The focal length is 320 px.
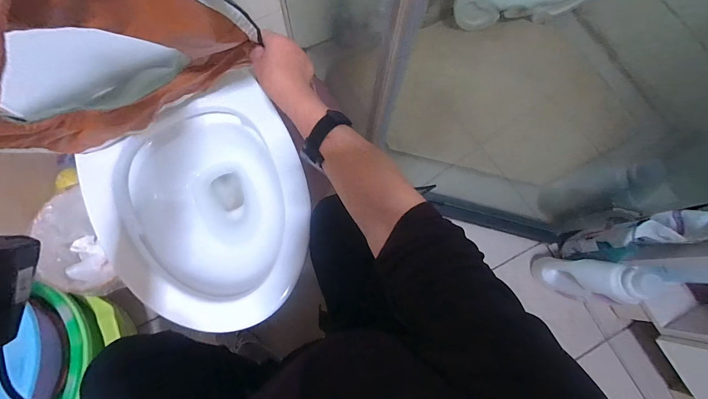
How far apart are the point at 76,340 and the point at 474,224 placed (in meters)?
0.949

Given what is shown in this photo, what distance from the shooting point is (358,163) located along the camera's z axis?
35.3 centimetres

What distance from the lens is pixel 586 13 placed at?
3.458ft

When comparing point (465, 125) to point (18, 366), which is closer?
point (18, 366)

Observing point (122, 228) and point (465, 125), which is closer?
point (122, 228)

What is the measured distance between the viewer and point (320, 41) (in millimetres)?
947

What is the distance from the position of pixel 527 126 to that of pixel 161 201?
3.344ft

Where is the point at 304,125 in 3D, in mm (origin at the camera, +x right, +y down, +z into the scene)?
(-60, -89, 390)

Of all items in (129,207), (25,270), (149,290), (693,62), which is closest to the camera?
(25,270)

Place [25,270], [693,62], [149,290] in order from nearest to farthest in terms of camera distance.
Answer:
[25,270]
[149,290]
[693,62]

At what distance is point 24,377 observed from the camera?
518 millimetres

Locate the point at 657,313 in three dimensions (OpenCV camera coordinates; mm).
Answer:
(675, 254, 734)

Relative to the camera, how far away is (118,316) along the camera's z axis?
68.3 centimetres

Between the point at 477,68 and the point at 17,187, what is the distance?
1.228 metres

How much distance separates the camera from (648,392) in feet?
2.672

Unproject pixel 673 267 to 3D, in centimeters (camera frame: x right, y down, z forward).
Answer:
(68.9, 14.6, 71.1)

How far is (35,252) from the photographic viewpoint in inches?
8.76

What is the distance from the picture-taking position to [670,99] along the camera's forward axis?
0.915 metres

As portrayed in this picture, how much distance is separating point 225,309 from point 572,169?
0.874 m

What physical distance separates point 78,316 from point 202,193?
0.329 m

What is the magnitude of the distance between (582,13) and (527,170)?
0.585m

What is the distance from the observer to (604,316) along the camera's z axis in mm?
853

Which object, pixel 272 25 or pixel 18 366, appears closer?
pixel 18 366
